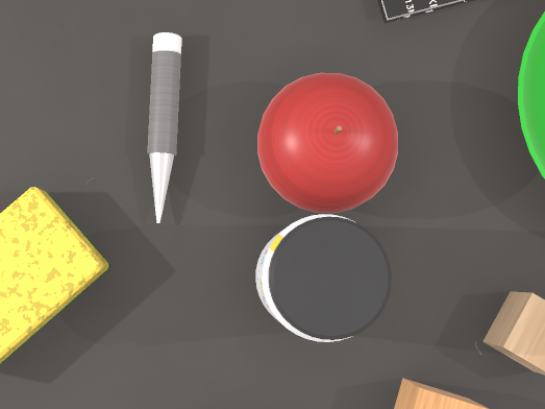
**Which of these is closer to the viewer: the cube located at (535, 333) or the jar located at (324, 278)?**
the jar

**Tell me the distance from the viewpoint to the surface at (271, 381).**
roughly 47.1 centimetres

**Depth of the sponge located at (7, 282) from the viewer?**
roughly 43.4 centimetres

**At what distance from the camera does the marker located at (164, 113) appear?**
roughly 46.3 centimetres

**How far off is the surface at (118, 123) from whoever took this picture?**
roughly 47.8 centimetres

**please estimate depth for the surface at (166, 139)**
roughly 46.2 centimetres

